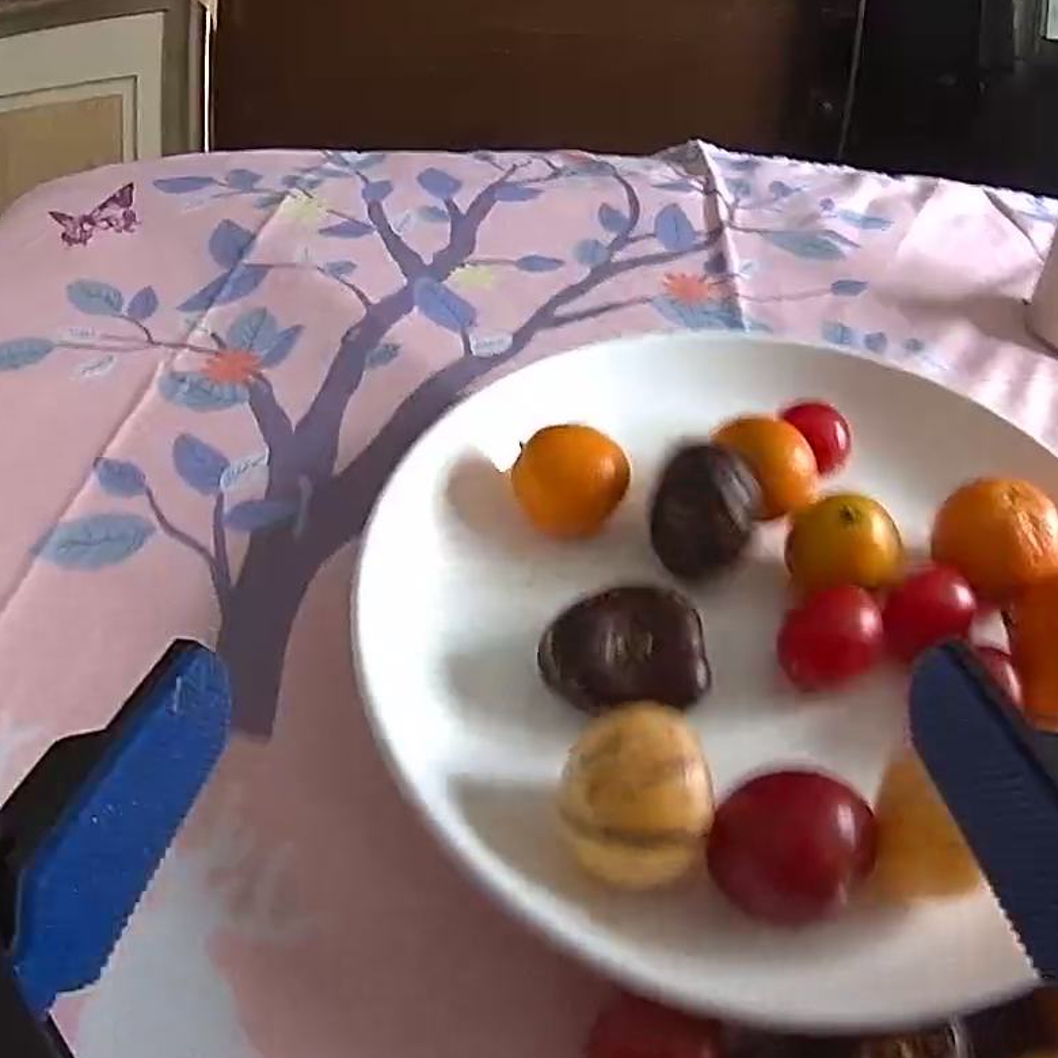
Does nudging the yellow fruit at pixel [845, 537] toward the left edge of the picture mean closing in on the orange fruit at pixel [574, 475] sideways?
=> yes
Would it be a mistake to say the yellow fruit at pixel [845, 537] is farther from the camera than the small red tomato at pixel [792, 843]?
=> no
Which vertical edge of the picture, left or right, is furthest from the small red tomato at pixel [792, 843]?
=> left
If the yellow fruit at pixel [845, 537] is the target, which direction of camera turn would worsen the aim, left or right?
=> left
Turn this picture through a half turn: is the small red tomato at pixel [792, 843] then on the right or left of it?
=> left
